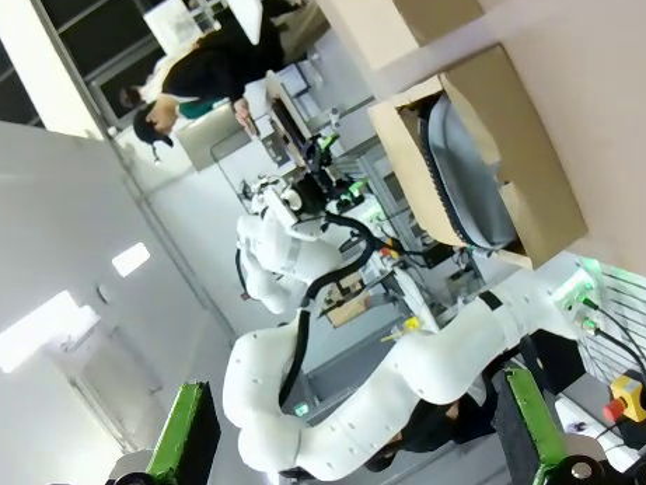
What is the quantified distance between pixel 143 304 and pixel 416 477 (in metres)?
2.747

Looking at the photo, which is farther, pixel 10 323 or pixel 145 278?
pixel 145 278

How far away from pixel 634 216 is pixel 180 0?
232.84 inches

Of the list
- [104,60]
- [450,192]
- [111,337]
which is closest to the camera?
[450,192]

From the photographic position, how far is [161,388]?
3546mm

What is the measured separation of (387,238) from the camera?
2.361 meters

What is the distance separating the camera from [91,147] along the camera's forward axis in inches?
202.86

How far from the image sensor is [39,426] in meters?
2.081

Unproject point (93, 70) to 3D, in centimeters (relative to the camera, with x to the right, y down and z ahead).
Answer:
(-277.5, -209.8, 553.2)

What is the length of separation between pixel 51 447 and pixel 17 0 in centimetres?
535.3

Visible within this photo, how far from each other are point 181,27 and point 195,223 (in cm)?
231.5

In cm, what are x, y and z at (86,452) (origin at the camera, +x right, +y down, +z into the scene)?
(-122.8, 107.3, 229.1)

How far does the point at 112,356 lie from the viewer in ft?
10.204

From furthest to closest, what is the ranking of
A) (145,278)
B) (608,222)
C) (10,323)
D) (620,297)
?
(145,278) → (10,323) → (620,297) → (608,222)

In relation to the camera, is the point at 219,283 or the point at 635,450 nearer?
the point at 635,450

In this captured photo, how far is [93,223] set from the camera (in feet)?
13.412

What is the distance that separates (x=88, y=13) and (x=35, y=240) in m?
3.758

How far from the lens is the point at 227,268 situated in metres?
6.023

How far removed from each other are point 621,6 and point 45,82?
20.423 ft

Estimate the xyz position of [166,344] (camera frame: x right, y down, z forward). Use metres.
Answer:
(-1.324, 0.849, 4.114)

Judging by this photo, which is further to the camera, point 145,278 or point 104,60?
point 104,60

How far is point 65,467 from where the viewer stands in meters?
2.066

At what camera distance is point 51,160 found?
3.933 metres
